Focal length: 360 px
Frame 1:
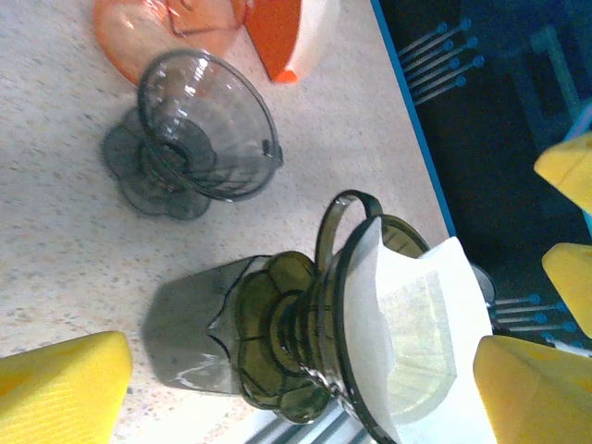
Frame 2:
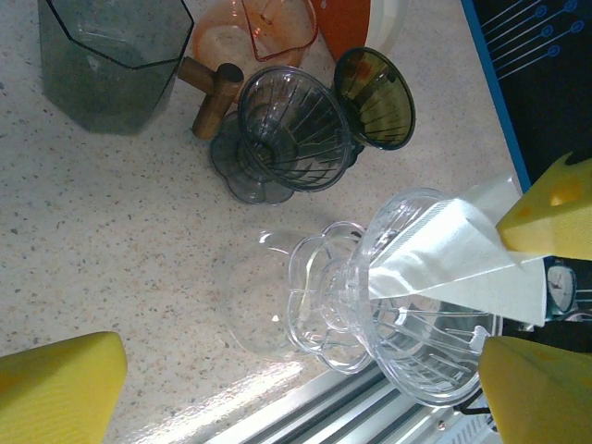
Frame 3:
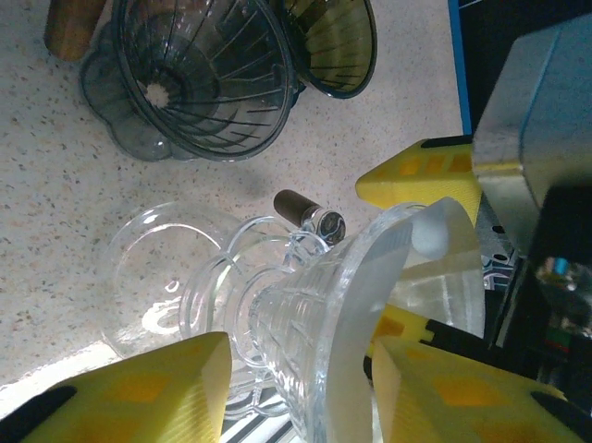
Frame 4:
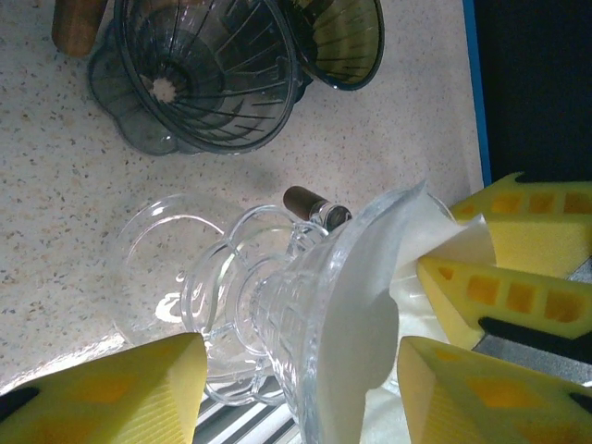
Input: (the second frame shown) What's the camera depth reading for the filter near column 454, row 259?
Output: 0.156 metres
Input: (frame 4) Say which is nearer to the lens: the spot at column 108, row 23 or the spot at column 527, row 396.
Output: the spot at column 527, row 396
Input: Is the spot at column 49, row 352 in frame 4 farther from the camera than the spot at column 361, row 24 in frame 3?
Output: no
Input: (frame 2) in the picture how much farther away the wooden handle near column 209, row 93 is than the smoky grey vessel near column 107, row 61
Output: 0.061 metres
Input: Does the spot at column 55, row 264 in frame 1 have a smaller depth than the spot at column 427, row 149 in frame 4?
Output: yes
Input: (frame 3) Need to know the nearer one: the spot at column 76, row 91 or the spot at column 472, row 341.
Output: the spot at column 472, row 341
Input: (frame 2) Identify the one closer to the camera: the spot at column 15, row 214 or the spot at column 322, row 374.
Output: the spot at column 15, row 214
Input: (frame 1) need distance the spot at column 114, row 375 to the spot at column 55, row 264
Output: 0.171 metres
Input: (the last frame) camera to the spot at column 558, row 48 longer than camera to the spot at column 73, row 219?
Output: yes
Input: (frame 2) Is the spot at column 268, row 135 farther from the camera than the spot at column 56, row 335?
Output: yes
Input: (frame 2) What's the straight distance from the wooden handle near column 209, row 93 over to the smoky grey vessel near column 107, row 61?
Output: 0.075 metres
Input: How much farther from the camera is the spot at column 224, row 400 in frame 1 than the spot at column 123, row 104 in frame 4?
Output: 0.052 metres
